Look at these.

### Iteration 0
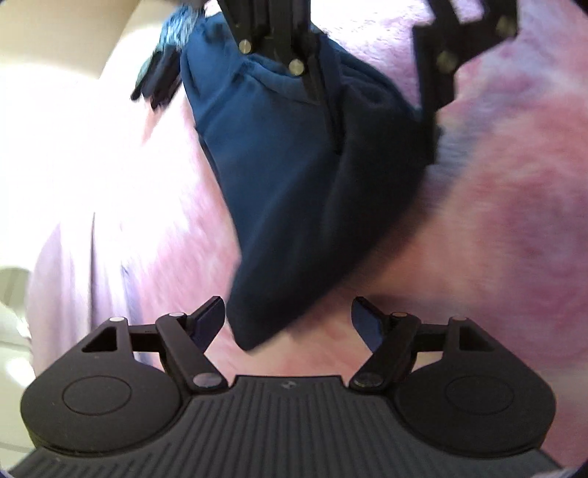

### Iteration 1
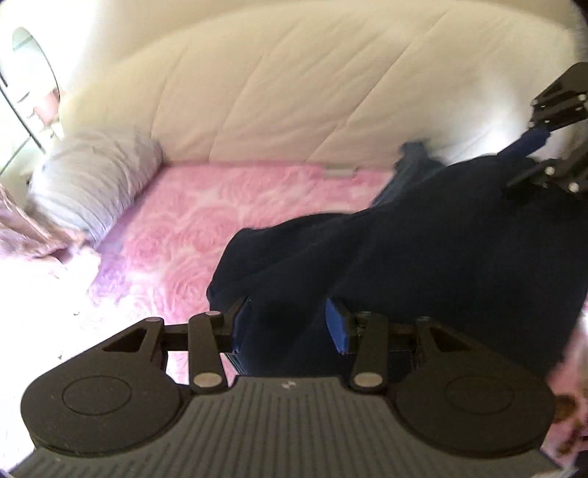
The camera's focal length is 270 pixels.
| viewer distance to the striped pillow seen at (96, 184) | 45 cm |
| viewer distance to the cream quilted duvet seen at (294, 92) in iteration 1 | 36 cm |
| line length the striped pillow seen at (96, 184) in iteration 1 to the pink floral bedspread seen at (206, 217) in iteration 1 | 27 cm |
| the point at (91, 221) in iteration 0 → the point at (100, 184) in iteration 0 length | 47 cm |
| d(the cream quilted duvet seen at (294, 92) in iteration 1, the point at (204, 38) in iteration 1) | 21 cm |
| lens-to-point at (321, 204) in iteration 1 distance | 42 cm |
